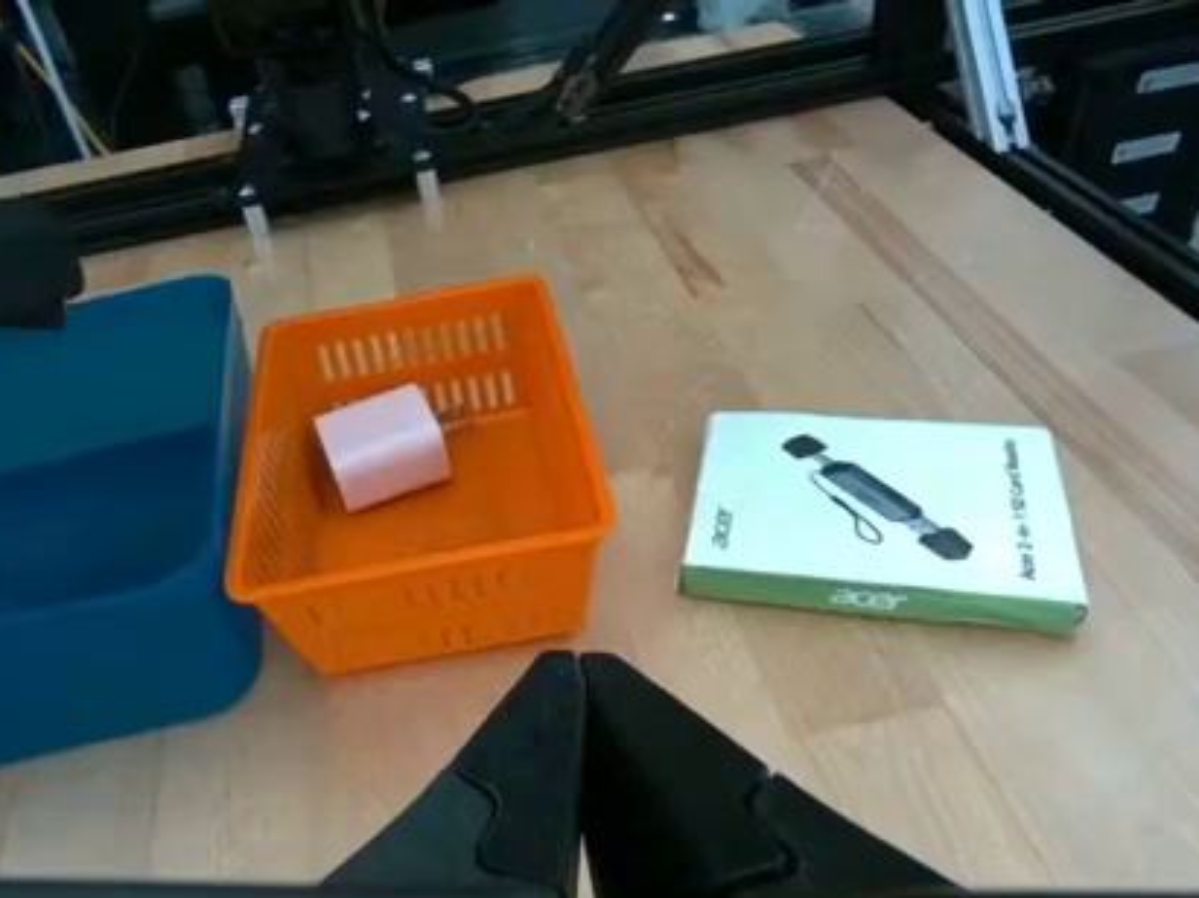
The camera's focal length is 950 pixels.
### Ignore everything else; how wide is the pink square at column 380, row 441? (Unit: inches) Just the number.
1.8

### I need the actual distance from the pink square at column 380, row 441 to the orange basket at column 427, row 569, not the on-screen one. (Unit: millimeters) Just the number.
100

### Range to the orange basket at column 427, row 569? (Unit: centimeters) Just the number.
26.9

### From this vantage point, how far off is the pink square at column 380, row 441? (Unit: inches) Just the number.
14.0

